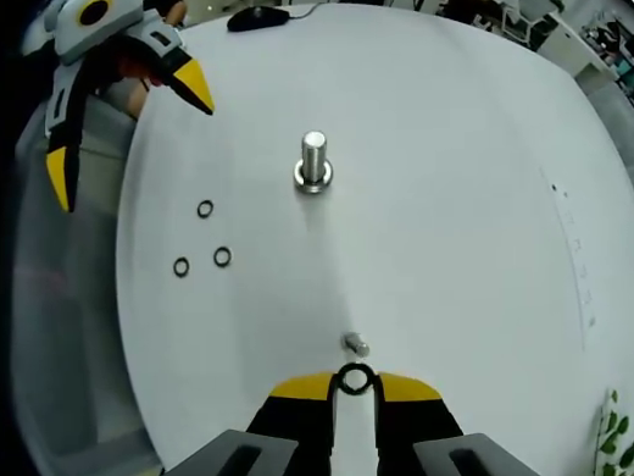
How far back from the lens is pixel (135, 287)?

8.4 inches

Is it the case that pixel (235, 298) lies farther from the camera than pixel (254, 120)? Write 1 for yes and 0 for no.

0

depth from camera for pixel (489, 409)

7.1 inches

which one closer to camera, pixel (176, 76) or pixel (226, 281)?

pixel (176, 76)

How far back from the lens is pixel (334, 458)?

6.7 inches

Measure pixel (176, 76) to pixel (226, 281), straight line.

6.9 inches

